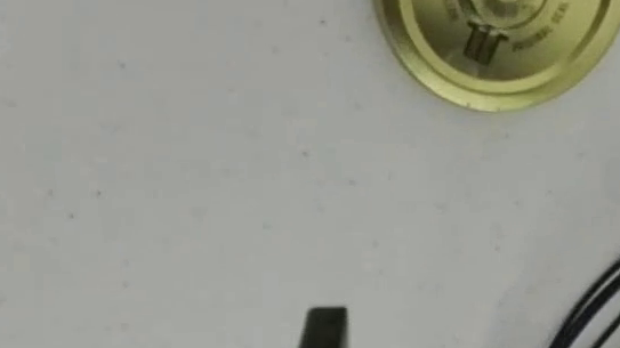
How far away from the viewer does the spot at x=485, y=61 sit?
About 214 mm
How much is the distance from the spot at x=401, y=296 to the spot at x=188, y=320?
About 62 mm
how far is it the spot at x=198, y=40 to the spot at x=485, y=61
About 73 mm
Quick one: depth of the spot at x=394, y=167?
About 233 mm
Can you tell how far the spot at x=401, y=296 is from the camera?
About 246 mm
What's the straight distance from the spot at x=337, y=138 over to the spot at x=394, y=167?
About 18 mm
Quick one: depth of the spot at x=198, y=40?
About 219 mm
